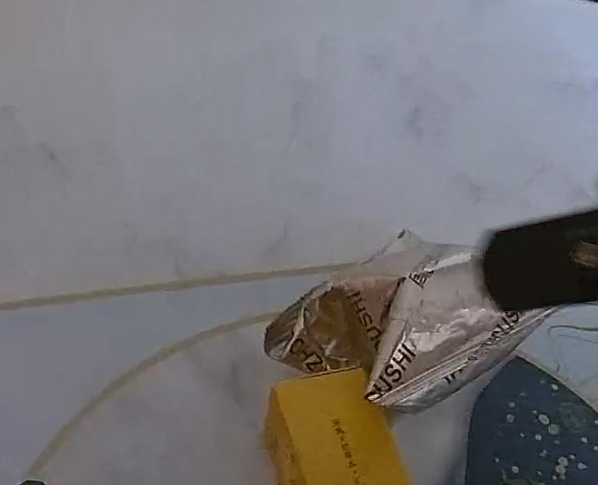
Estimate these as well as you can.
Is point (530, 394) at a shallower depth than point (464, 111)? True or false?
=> True.
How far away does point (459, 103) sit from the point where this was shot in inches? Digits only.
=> 15
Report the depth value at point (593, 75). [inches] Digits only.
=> 17
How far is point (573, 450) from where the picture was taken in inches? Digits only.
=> 9
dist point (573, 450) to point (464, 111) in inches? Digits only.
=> 8
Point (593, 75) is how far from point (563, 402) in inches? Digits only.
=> 11
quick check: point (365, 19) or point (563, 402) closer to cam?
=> point (563, 402)
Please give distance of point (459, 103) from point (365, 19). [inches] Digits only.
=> 4
